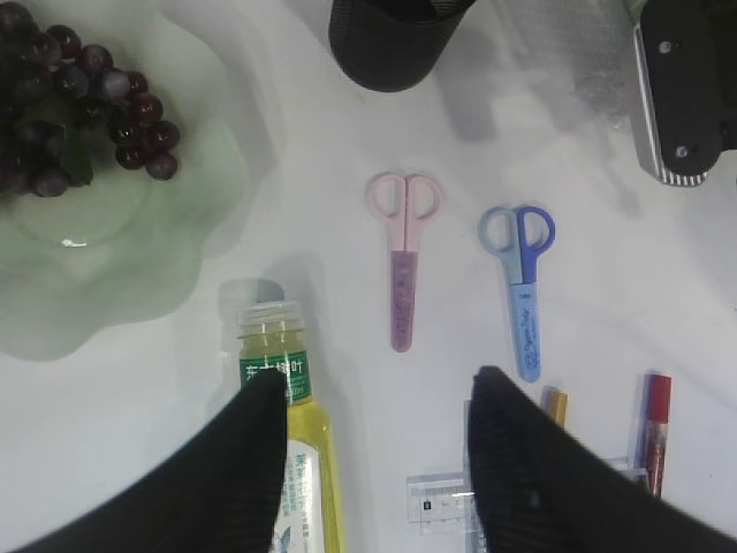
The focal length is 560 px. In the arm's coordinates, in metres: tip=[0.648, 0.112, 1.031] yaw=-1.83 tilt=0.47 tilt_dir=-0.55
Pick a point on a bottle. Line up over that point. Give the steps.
Bottle: pixel (308, 527)
Spot straight below the gripper: (316, 336)
Offset right in the picture ≈ -0.006 m
Offset up in the picture ≈ -0.099 m
Picture right, in the arm's axes = (cos(yaw), sin(yaw)) = (cos(-1.83), sin(-1.83)) = (-0.256, -0.967)
Picture up, in the arm's axes = (-sin(yaw), cos(yaw)) = (0.967, -0.256)
Move = offset right × picture right + offset up × picture up = -0.006 × (-0.256, -0.967) + (-0.099) × (0.967, -0.256) = (-0.094, 0.031) m
Goal = tip + move = (0.648, 0.112) + (-0.094, 0.031) = (0.554, 0.143) m
Distance to move = √((-0.094)² + 0.031²) = 0.099 m
Lined up to begin with (within 0.02 m)? 0.099 ≥ 0.02, so no
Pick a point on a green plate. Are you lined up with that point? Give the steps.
Green plate: pixel (106, 254)
Spot straight below the gripper: (316, 336)
Offset right in the picture ≈ -0.134 m
Offset up in the picture ≈ 0.052 m
Picture right, in the arm's axes = (cos(yaw), sin(yaw)) = (cos(-1.83), sin(-1.83)) = (-0.256, -0.967)
Picture up, in the arm's axes = (-sin(yaw), cos(yaw)) = (0.967, -0.256)
Move = offset right × picture right + offset up × picture up = -0.134 × (-0.256, -0.967) + 0.052 × (0.967, -0.256) = (0.085, 0.116) m
Goal = tip + move = (0.648, 0.112) + (0.085, 0.116) = (0.733, 0.228) m
Distance to move = √(0.085² + 0.116²) = 0.144 m
Lined up (within 0.02 m)? 0.144 ≥ 0.02, so no
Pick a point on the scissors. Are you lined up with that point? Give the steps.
Scissors: pixel (521, 254)
Spot straight below the gripper: (316, 336)
Offset right in the picture ≈ 0.142 m
Offset up in the picture ≈ 0.058 m
Picture right, in the arm's axes = (cos(yaw), sin(yaw)) = (cos(-1.83), sin(-1.83)) = (-0.256, -0.967)
Picture up, in the arm's axes = (-sin(yaw), cos(yaw)) = (0.967, -0.256)
Move = offset right × picture right + offset up × picture up = 0.142 × (-0.256, -0.967) + 0.058 × (0.967, -0.256) = (0.020, -0.152) m
Goal = tip + move = (0.648, 0.112) + (0.020, -0.152) = (0.668, -0.040) m
Distance to move = √(0.020² + (-0.152)²) = 0.153 m
Lined up (within 0.02 m)? 0.153 ≥ 0.02, so no
